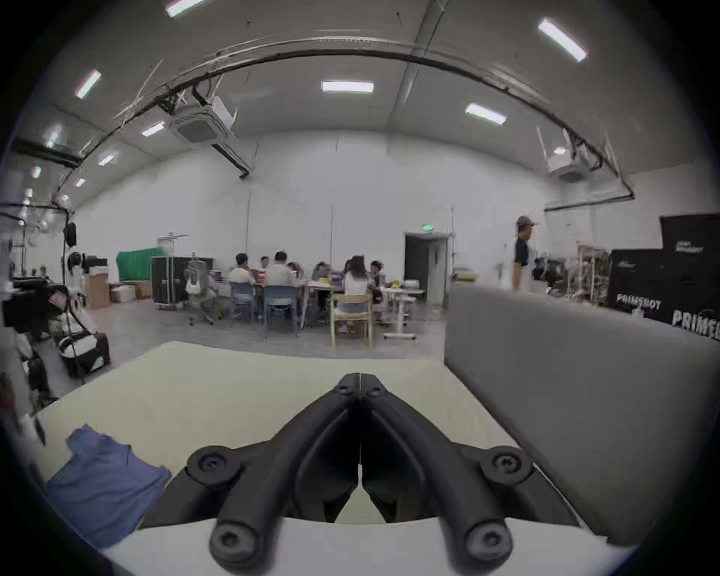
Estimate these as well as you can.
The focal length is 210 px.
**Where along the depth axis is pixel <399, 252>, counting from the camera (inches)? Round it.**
Somewhere near 238 inches.

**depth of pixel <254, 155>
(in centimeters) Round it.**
Looks like 542 centimeters.

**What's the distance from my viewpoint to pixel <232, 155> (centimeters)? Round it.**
Pixel <232, 155> sits about 418 centimeters away.

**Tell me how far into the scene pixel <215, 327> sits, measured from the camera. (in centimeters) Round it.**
312 centimeters, roughly.

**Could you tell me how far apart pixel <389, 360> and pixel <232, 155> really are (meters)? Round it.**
The distance is about 5.97 meters.

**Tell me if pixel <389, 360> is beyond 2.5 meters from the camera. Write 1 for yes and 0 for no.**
0

